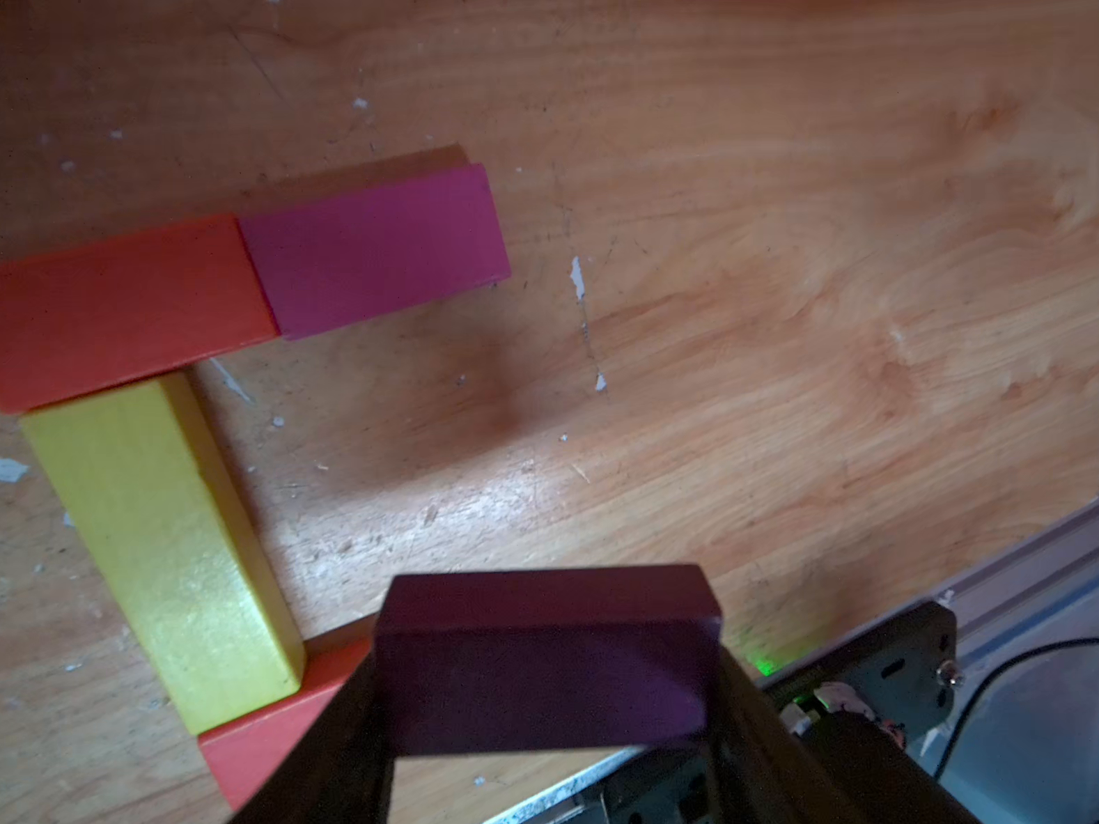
the orange-red block at <104, 310> / the red block at <261, 746> distance - 0.116 meters
depth of the red block at <261, 746> - 0.133 meters
distance from camera to the long yellow block at <161, 549> - 0.117 meters
depth at the purple block at <546, 652> - 0.076 meters
distance camera to the dark magenta block at <370, 249> - 0.118 meters
